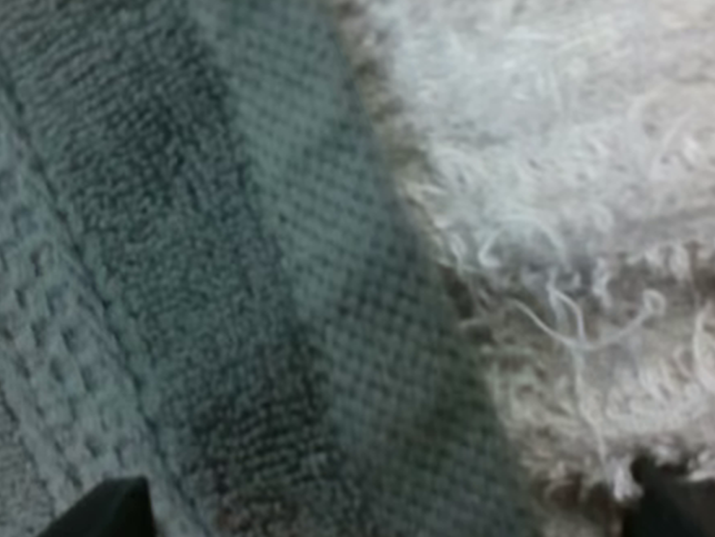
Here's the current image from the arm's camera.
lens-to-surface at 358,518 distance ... 0.116 metres
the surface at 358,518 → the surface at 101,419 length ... 0.040 metres
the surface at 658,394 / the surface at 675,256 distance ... 0.015 metres
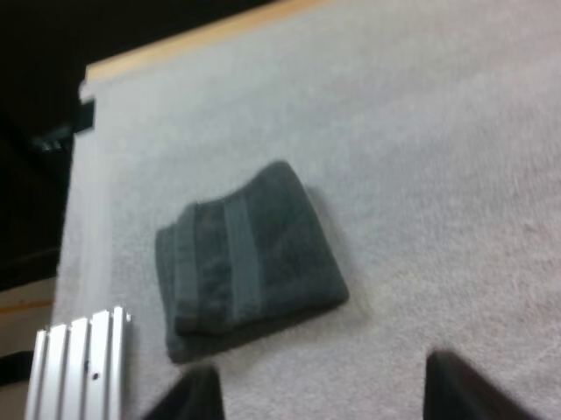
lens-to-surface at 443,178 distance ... 0.423 metres
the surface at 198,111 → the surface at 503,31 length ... 0.316 metres
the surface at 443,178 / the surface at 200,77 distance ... 0.322 metres
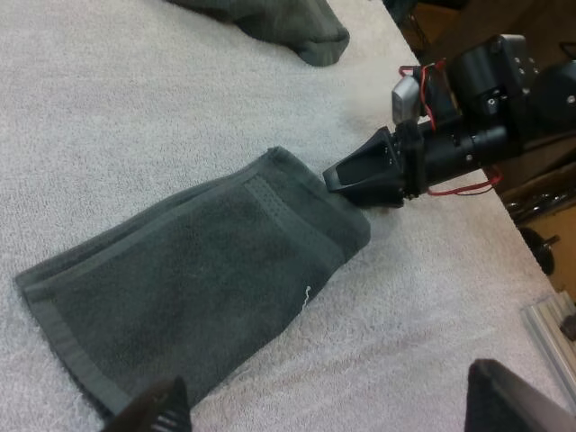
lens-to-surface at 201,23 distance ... 0.511 metres
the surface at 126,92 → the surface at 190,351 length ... 0.213 metres
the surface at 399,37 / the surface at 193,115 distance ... 0.326 metres
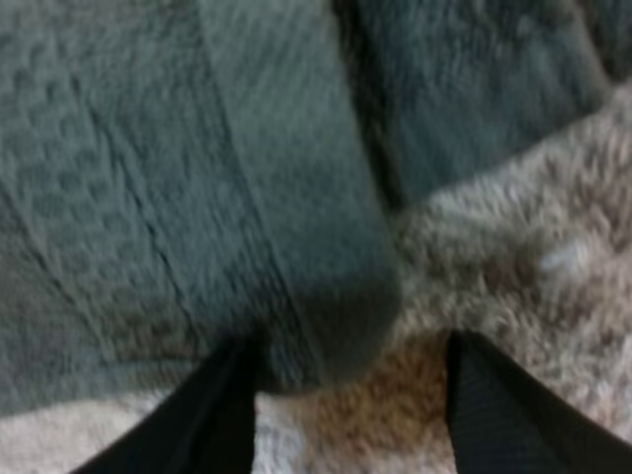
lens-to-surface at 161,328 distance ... 0.126 metres
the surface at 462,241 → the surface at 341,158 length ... 0.028 metres
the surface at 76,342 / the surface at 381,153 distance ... 0.076 metres
